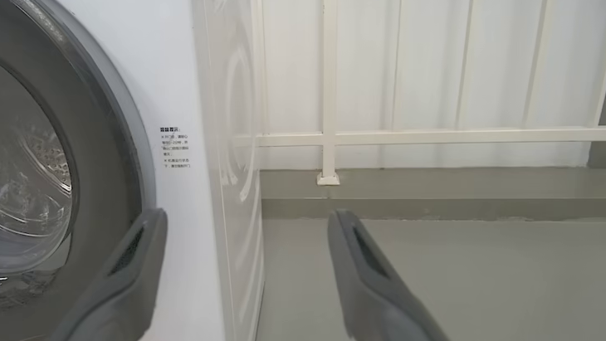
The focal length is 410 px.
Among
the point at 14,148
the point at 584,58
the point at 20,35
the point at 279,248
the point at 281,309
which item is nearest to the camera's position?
the point at 20,35

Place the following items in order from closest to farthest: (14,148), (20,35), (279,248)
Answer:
(20,35) → (14,148) → (279,248)

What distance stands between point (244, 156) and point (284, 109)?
0.657 meters

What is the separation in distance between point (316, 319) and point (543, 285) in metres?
0.495

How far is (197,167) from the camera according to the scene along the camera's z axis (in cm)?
42.0

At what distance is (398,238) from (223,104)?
792 millimetres

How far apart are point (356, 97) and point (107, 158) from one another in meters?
1.005

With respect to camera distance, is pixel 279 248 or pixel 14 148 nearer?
pixel 14 148

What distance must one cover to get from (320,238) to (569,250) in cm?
57.8

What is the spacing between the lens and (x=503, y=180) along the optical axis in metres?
1.330

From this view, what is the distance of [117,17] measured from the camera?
1.198 ft

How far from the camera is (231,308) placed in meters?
0.524

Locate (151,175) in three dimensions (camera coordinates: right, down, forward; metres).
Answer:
(-0.161, 0.005, 0.412)

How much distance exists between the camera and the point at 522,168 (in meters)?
1.402

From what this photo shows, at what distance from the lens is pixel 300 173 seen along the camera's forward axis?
4.389 ft

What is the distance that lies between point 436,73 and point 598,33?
451mm

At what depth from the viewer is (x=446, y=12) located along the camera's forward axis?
1204 mm

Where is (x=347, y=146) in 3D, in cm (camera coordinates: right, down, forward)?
(13.8, -8.2, 136.9)

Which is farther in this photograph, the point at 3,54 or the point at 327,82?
the point at 327,82

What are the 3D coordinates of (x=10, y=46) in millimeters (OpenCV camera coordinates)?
(-283, -120, 346)

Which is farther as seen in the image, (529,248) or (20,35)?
(529,248)

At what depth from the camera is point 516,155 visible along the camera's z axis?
1.408 meters

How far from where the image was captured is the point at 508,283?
0.968 m
